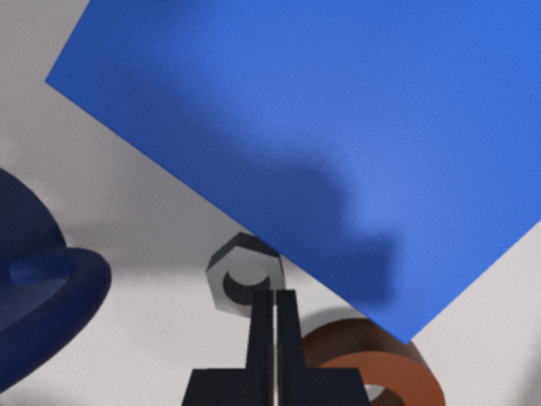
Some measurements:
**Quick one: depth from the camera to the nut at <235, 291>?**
4.7 inches

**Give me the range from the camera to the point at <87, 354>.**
5.3 inches

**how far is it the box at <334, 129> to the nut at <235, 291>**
2.7 inches

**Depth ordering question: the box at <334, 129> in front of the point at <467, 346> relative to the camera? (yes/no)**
yes

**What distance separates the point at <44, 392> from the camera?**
5.5 inches

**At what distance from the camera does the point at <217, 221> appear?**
4.7 inches

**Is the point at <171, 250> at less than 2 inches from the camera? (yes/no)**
no

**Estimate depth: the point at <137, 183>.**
4.5 inches

